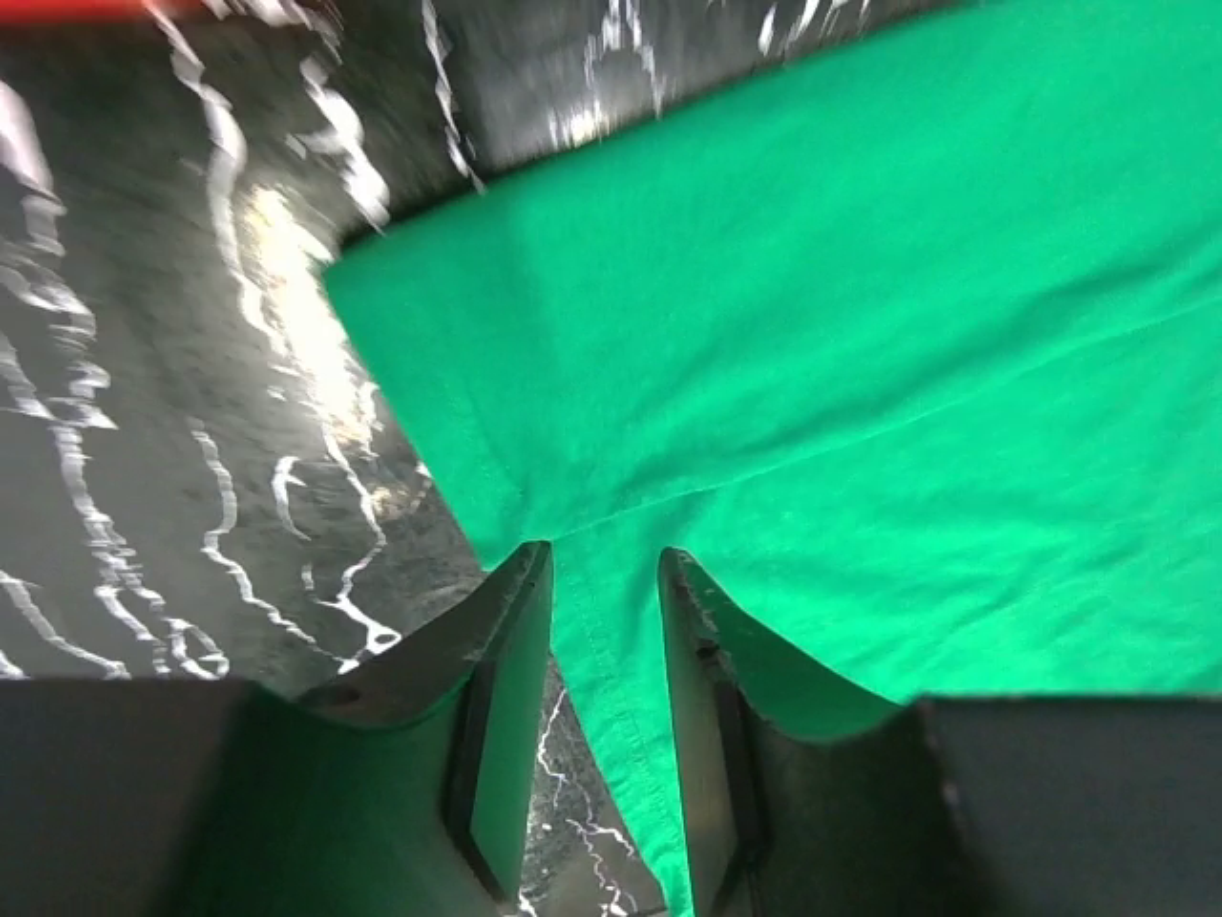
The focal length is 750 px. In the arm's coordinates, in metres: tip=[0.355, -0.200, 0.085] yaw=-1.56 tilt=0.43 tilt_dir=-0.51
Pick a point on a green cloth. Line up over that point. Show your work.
Green cloth: pixel (860, 333)
Where the gripper would land: (549, 412)
Error right in the picture ≈ 0.091 m
Error up in the picture ≈ 0.020 m
Picture right, in the arm's axes = (cos(yaw), sin(yaw)) = (cos(-1.56), sin(-1.56)) = (0.011, -1.000)
Picture up, in the arm's axes = (-sin(yaw), cos(yaw)) = (1.000, 0.011)
Move = error right × picture right + error up × picture up = 0.091 × (0.011, -1.000) + 0.020 × (1.000, 0.011) = (0.021, -0.091) m
Target = tip + move = (0.355, -0.200) + (0.021, -0.091) = (0.376, -0.291) m
Length of the move = √(0.021² + (-0.091)²) = 0.093 m
Lined up before the move (within 0.02 m)? 0.093 ≥ 0.02, so no
